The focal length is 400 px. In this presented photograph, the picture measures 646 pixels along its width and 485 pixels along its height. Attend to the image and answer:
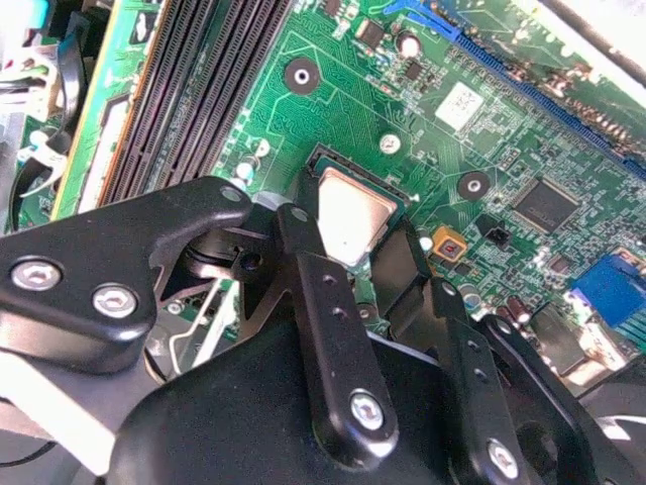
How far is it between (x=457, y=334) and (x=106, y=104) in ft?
0.38

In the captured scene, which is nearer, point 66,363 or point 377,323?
point 66,363

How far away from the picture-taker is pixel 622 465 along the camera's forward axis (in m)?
0.09

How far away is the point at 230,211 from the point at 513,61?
0.08 meters

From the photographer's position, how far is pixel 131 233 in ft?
0.26

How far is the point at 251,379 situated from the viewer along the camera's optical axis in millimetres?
66

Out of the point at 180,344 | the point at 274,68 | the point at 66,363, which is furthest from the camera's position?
the point at 180,344

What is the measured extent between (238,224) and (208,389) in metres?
0.05

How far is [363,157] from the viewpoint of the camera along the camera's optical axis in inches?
5.86

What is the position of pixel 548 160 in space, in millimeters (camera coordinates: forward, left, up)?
(146, -84, 29)

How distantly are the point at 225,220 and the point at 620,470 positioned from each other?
103mm

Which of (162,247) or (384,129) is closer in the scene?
(162,247)

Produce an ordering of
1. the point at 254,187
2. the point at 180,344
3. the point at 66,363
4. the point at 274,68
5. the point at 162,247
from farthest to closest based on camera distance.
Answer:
the point at 180,344 → the point at 254,187 → the point at 274,68 → the point at 162,247 → the point at 66,363

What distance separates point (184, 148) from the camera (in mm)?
145

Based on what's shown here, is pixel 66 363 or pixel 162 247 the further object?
pixel 162 247

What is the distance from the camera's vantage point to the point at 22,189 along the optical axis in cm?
14.9

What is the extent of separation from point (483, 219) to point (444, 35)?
0.240 feet

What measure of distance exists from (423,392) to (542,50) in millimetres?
71

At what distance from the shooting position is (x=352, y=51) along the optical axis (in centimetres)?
13.0

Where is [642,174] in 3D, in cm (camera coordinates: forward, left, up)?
(14.4, -11.7, 2.4)

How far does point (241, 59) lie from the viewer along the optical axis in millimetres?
128

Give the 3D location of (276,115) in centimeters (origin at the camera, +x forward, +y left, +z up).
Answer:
(14.2, 1.6, 4.4)

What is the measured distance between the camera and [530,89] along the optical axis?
12.3 centimetres
